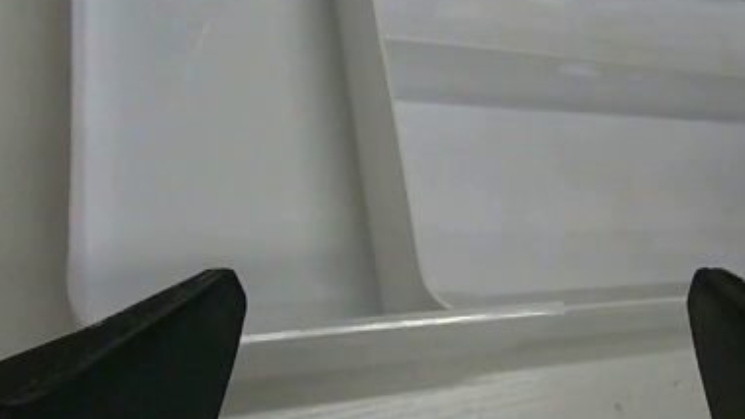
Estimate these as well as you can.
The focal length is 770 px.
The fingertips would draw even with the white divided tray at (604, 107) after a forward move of 16.3 centimetres.
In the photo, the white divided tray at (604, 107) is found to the right of the gripper.
